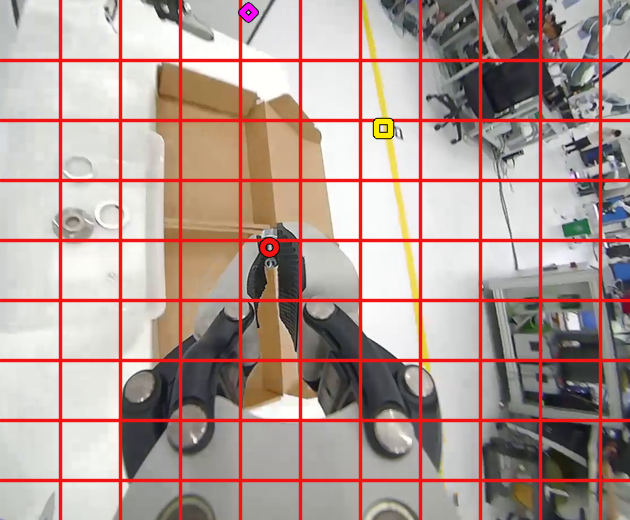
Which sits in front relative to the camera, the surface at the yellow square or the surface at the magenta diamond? The surface at the magenta diamond is nearer.
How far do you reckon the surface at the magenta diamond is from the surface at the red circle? My estimate is 1.1 metres.
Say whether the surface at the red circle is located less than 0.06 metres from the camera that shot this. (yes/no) no
